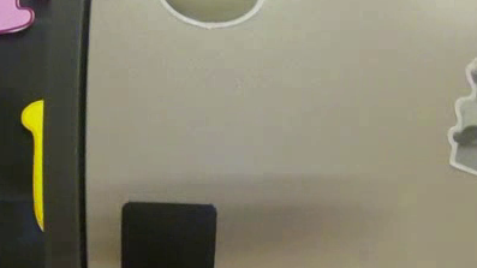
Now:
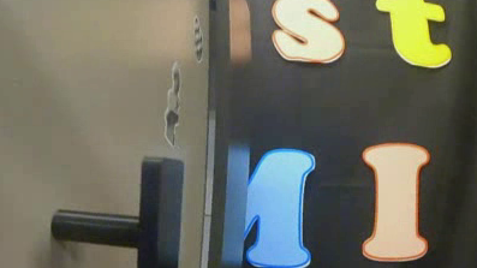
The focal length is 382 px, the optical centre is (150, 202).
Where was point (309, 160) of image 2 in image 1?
hidden
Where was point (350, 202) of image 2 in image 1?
hidden
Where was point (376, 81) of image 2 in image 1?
hidden
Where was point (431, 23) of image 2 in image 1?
hidden
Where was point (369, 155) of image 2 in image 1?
hidden
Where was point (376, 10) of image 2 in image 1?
hidden
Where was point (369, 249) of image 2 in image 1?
hidden
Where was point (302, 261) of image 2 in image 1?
hidden
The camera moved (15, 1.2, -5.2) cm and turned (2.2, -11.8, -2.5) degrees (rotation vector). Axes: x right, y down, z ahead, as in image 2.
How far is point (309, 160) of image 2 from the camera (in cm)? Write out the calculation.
In image 1: hidden, so can't triangulate
Estimated depth ≈ 76.9 cm
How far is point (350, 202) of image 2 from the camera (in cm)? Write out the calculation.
In image 1: hidden, so can't triangulate
Estimated depth ≈ 73.9 cm
